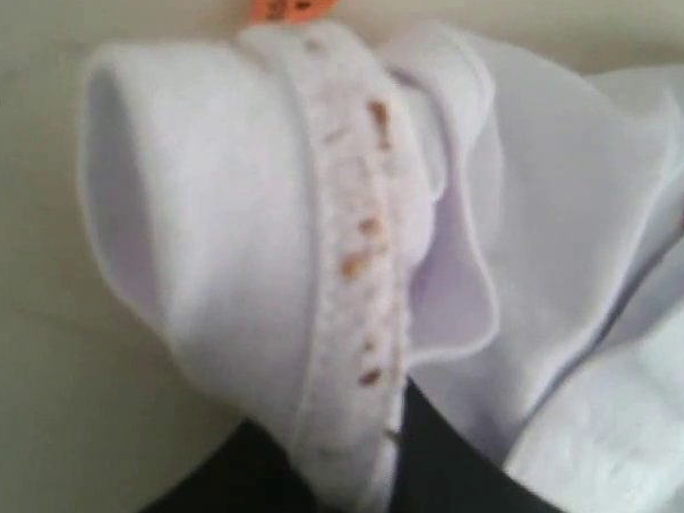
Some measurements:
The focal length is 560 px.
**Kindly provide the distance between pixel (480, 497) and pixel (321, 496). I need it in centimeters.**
Around 1.8 centimeters

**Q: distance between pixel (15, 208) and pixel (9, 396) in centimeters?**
Around 3.5 centimeters

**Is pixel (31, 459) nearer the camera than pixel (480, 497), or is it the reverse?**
Pixel (480, 497)

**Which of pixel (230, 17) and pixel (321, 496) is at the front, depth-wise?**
Pixel (321, 496)

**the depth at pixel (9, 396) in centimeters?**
Around 10.3 centimeters

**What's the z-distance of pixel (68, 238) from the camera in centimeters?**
Around 10.0 centimeters

